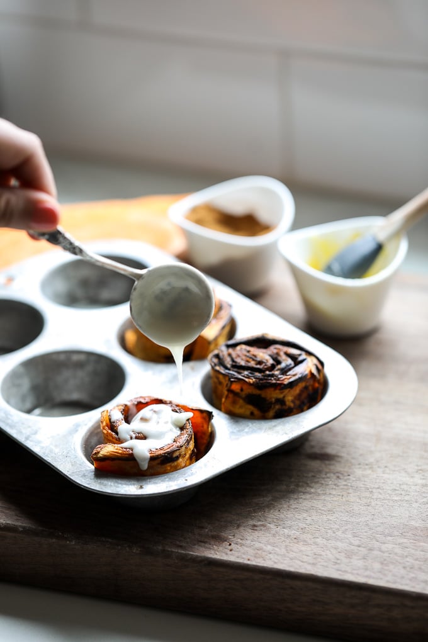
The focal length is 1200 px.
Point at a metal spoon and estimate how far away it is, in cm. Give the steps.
Position in the image: (155, 294)
Edge pixels: (31, 231), (206, 325)
Apparent size = sqrt((206 - 31)^2 + (325 - 231)^2) = 199 px
Actual size ≈ 10.5 cm
Depth = focal length * actual size / apparent size = 1200 * 10.5 / 199 = 63.3 cm
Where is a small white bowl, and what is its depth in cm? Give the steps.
Position in the image: (338, 292)
Edge pixels: (315, 225), (368, 332)
Apparent size = sqrt((368 - 315)^2 + (332 - 225)^2) = 119 px
Actual size ≈ 7.5 cm
Depth = focal length * actual size / apparent size = 1200 * 7.5 / 119 = 75.6 cm
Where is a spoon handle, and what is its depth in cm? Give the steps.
Position in the image: (84, 253)
Edge pixels: (31, 230), (140, 276)
Apparent size = sqrt((140 - 31)^2 + (276 - 230)^2) = 118 px
Actual size ≈ 6.6 cm
Depth = focal length * actual size / apparent size = 1200 * 6.6 / 118 = 67.1 cm
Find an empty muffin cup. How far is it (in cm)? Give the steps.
Position in the image: (89, 284)
Edge pixels: (40, 287), (145, 266)
Apparent size = sqrt((145 - 40)^2 + (287 - 266)^2) = 107 px
Actual size ≈ 7.1 cm
Depth = focal length * actual size / apparent size = 1200 * 7.1 / 107 = 79.6 cm
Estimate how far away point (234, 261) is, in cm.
79.2
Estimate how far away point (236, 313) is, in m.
0.719
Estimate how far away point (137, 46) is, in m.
0.998
